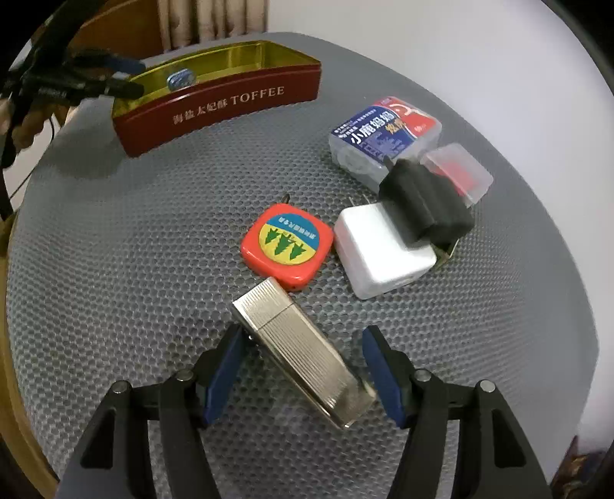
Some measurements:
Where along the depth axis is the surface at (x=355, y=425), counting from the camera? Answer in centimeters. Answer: Roughly 11.3 centimeters
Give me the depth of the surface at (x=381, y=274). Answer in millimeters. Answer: Roughly 122 millimeters
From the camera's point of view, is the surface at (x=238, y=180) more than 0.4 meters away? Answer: No
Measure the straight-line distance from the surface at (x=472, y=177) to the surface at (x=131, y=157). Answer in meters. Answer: Roughly 0.331 meters
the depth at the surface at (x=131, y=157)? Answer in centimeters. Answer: Roughly 18.6 centimeters
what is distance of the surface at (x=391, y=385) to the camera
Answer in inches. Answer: Roughly 2.9 inches
